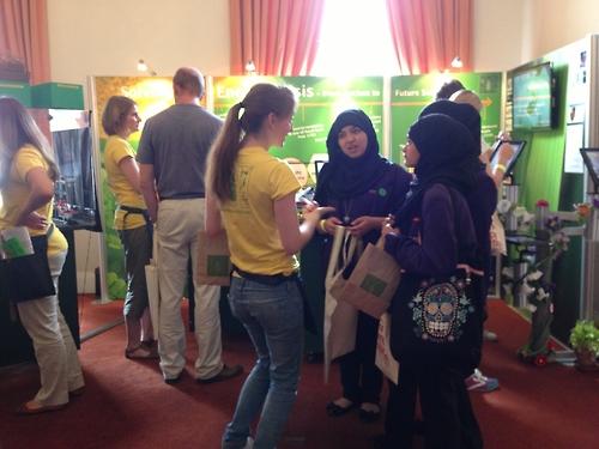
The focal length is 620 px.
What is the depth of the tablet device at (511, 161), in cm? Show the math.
Opposite edges: (525, 140), (506, 176)
Real span ≈ 23.7 cm
Span in pixels = √((525 − 506)² + (176 − 140)²) = 41 px
Depth = focal length × real span ÷ span in pixels = 620 × 23.7 ÷ 41 = 358.4 cm
